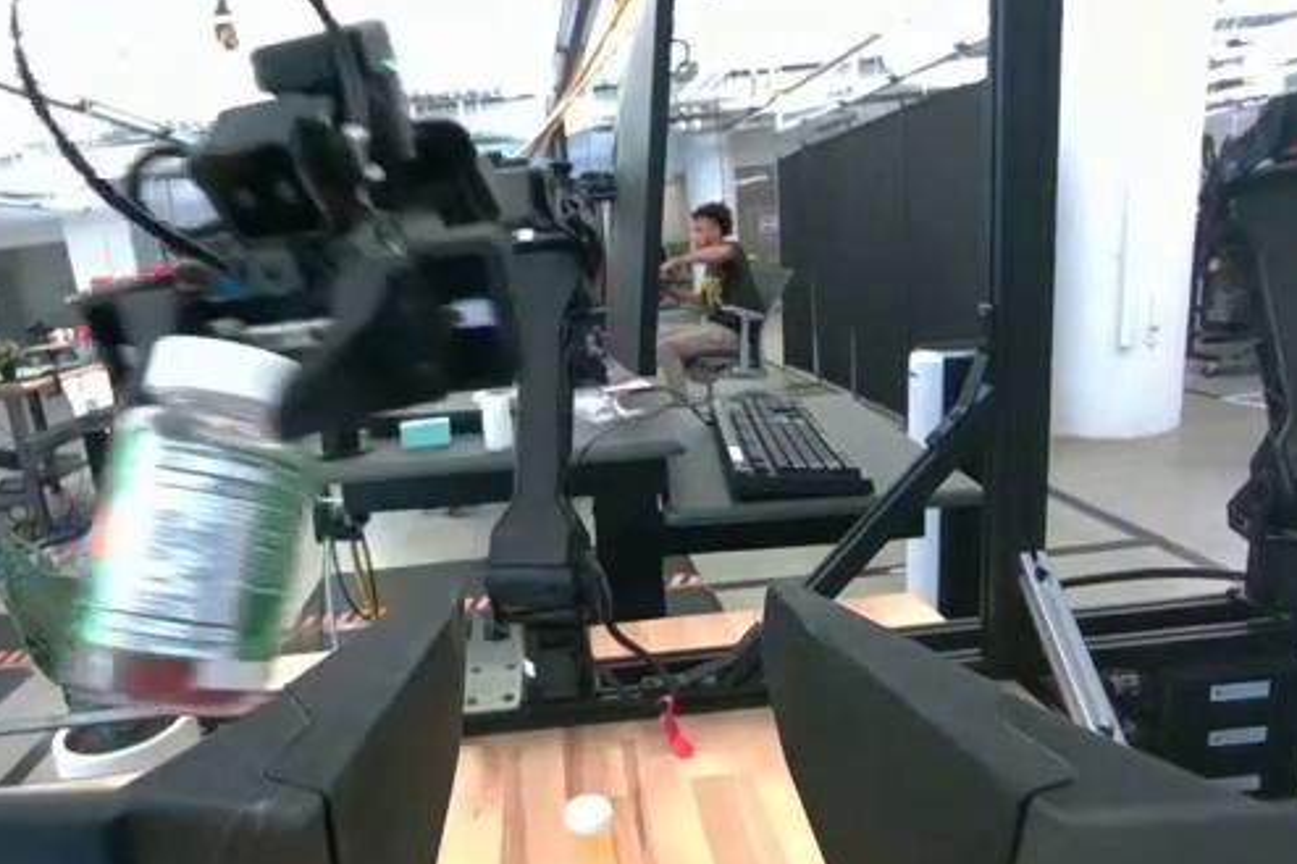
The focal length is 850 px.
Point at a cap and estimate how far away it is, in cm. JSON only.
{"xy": [213, 366], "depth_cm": 26.6}
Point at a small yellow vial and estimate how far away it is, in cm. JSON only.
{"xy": [589, 815], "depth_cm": 55.9}
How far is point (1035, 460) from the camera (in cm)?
62.6
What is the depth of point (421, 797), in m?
0.082
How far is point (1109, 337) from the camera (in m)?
3.646
